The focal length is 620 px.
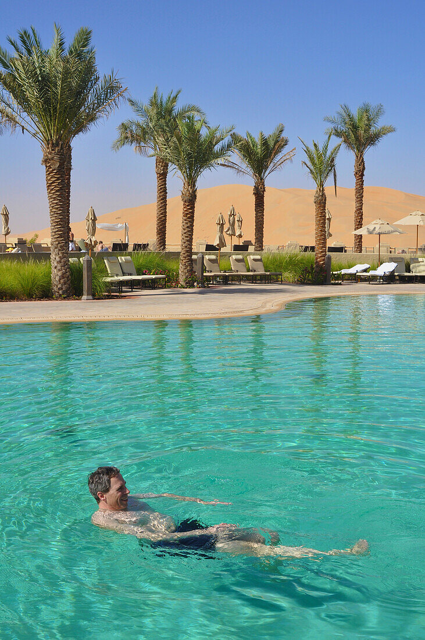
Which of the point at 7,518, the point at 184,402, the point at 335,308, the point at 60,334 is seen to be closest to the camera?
the point at 7,518

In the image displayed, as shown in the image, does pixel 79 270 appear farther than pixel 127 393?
Yes

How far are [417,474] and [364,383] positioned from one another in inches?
117

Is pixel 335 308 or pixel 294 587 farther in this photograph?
pixel 335 308

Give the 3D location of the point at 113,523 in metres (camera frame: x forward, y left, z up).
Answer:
(4.25, 0.67, -1.39)

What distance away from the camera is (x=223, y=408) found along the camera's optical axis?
24.1ft

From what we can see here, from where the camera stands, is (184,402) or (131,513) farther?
(184,402)

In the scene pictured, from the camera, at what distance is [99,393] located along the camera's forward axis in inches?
311

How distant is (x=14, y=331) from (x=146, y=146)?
20766mm

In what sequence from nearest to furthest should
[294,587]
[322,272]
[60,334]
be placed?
[294,587] → [60,334] → [322,272]

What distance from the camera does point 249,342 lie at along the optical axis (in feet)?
37.3

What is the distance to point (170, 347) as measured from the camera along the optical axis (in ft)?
35.9

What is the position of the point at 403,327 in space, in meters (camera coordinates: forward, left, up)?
(13.43, -4.12, -0.16)

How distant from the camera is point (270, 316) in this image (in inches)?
581

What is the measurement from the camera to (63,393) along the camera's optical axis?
7.93 m

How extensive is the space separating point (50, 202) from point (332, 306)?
879cm

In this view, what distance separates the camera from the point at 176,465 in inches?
227

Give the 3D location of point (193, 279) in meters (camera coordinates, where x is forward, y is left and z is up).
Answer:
(23.06, 0.69, 1.50)

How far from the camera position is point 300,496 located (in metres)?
5.14

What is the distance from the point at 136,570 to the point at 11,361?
626cm

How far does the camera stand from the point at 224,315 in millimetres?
14398

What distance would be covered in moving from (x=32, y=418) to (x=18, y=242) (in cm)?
3148

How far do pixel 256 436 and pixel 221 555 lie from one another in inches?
99.5
